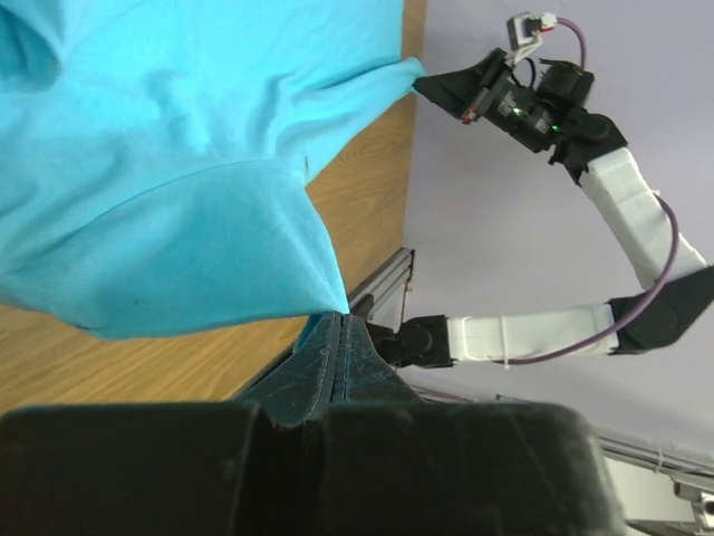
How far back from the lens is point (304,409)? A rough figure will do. About 7 cm from the camera.
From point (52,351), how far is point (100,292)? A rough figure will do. Estimated: 4 cm.
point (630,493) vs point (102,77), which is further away Point (630,493) is further.
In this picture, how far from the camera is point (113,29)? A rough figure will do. Somewhere near 21 cm.
